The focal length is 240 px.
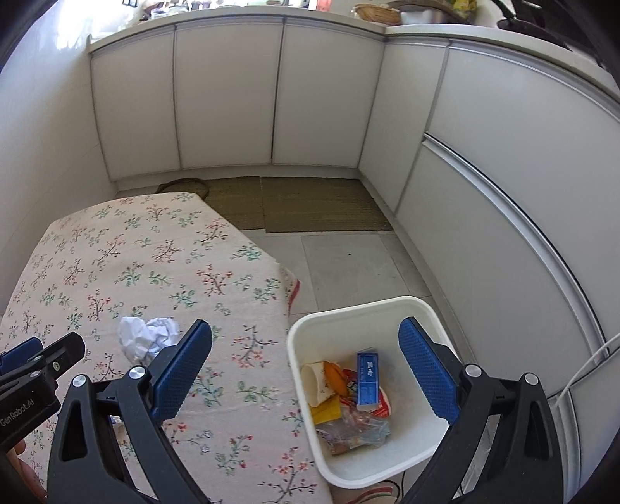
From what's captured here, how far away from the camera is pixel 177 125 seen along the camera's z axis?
0.76 metres

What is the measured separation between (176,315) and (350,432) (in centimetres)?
35.4

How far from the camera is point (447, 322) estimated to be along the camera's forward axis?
0.59 meters

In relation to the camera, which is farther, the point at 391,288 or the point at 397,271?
the point at 397,271

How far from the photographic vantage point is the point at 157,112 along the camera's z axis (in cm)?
68.4

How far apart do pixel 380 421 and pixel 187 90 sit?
1141 mm

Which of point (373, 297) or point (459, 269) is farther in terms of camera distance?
point (373, 297)

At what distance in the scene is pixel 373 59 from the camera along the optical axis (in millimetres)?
685

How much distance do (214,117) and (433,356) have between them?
1.00 m

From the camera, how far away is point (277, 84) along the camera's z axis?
28.78 inches

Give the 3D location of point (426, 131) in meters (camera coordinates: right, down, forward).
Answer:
(0.359, -0.369, 0.569)

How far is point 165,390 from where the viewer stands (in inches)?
2.39

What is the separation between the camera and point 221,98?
72.4 centimetres

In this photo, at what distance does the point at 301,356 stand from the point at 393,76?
36.83 inches

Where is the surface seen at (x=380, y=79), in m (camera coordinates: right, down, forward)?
(0.305, -0.715, 0.736)

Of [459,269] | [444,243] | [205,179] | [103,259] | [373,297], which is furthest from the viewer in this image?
[205,179]

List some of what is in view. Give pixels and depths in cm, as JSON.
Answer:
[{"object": "paper cup", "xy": [316, 383], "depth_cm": 38.9}, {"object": "white trash bin", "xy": [410, 449], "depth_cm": 26.9}, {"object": "blue box", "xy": [367, 378], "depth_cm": 38.7}]

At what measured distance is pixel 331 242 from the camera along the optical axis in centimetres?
80.9
